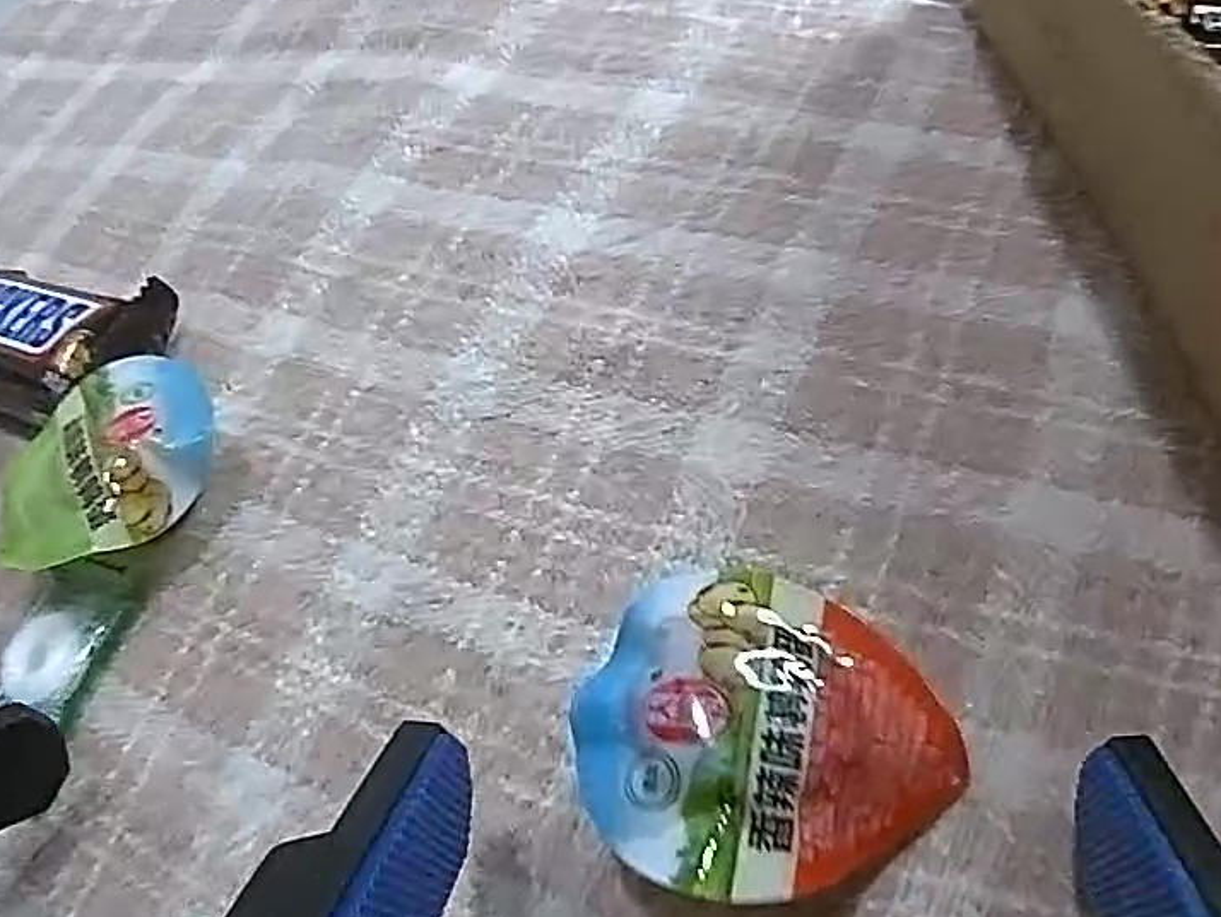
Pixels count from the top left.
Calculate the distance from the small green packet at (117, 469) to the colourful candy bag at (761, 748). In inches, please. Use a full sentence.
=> The direct distance between the small green packet at (117, 469) and the colourful candy bag at (761, 748) works out to 4.5 inches.
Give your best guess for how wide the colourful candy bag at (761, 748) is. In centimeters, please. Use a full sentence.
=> The breadth of the colourful candy bag at (761, 748) is about 4.0 centimeters.
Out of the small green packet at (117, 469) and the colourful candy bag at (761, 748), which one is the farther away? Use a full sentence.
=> In this photo, of the small green packet at (117, 469) and the colourful candy bag at (761, 748), the more distant one is the small green packet.
